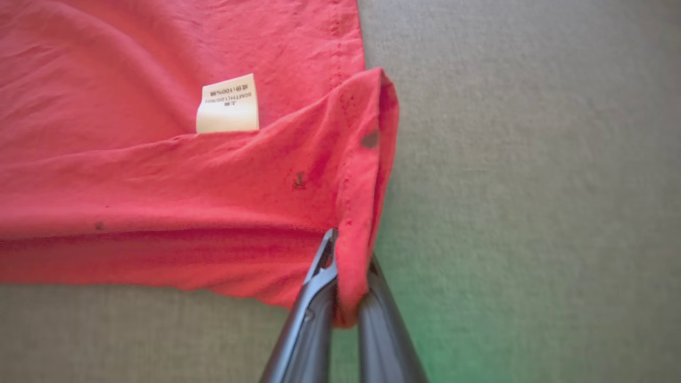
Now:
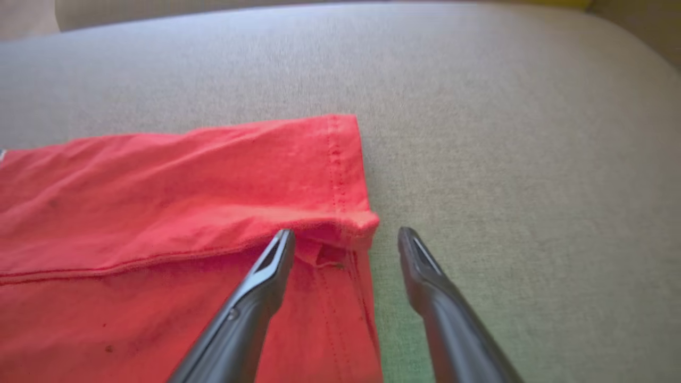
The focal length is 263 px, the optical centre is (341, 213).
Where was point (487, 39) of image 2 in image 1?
out of view
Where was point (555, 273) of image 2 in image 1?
[613, 137]
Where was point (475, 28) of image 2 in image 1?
out of view
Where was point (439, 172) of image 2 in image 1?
[491, 45]
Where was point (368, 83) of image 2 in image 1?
out of view
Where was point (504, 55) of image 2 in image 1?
out of view
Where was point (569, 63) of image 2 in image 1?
out of view
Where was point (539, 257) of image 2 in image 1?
[597, 123]
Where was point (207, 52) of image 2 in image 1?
out of view
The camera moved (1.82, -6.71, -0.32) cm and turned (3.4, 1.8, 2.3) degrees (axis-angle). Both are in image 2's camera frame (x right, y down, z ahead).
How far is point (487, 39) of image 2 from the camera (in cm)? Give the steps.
Match in image 1: out of view, so can't triangulate
Depth by eye ≈ 22.7 cm
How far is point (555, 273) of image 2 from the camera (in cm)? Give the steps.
Match in image 1: (613, 137)
Lens distortion: too large to triangulate
Depth by eye ≈ 13.5 cm
